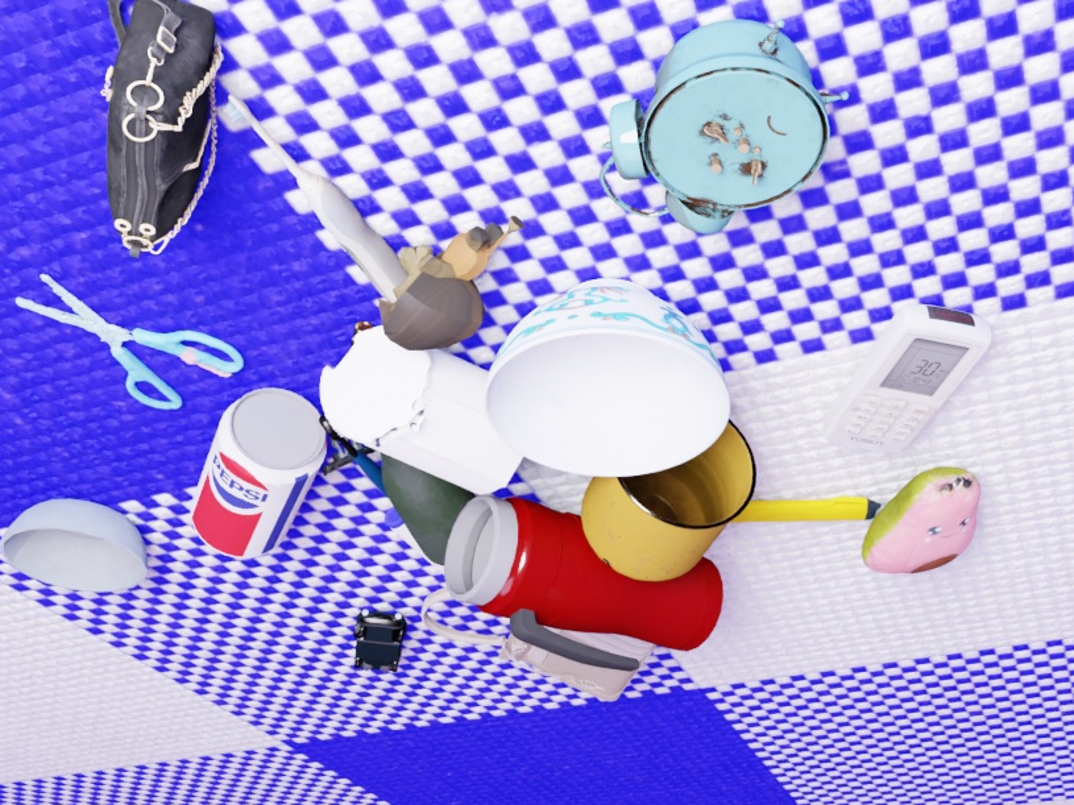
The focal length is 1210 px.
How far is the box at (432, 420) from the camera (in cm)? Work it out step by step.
Edge pixels: (322, 371), (521, 456)
True size across the view ≈ 13.5 cm
Size in pixels = √((521 - 322)² + (456 - 371)²) = 216 px
Depth = focal length × true size / size in pixels = 1210 × 13.5 / 216 = 75.6 cm
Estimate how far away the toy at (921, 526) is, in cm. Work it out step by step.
Edge pixels: (872, 570), (975, 476)
True size across the view ≈ 10.4 cm
Size in pixels = √((975 - 872)² + (570 - 476)²) = 139 px
Depth = focal length × true size / size in pixels = 1210 × 10.4 / 139 = 90.5 cm
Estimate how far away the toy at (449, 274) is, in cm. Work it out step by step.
Edge pixels: (389, 338), (521, 220)
True size across the view ≈ 9.9 cm
Size in pixels = √((521 - 389)² + (338 - 220)²) = 177 px
Depth = focal length × true size / size in pixels = 1210 × 9.9 / 177 = 67.7 cm
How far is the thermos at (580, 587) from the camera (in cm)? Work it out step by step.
Edge pixels: (447, 541), (721, 610)
True size across the view ≈ 20.6 cm
Size in pixels = √((721 - 447)² + (610 - 541)²) = 283 px
Depth = focal length × true size / size in pixels = 1210 × 20.6 / 283 = 88.1 cm
